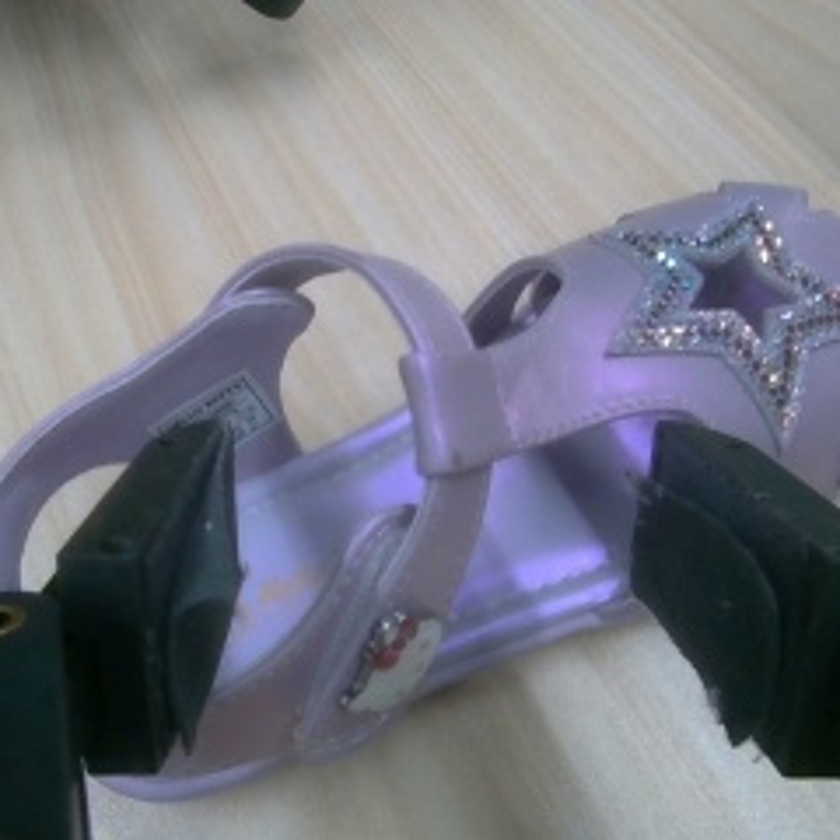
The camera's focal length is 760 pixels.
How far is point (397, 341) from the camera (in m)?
0.182
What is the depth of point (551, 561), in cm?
14.1
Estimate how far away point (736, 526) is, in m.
0.079
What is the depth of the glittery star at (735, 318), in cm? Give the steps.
Actual size ≈ 3.9 cm
Endpoints: (619, 228), (804, 372)
Size in the image = sqrt((804 - 619)^2 + (372 - 228)^2) = 234 px
Depth = focal length * actual size / size in the image = 760 * 3.9 / 234 = 12.7 cm
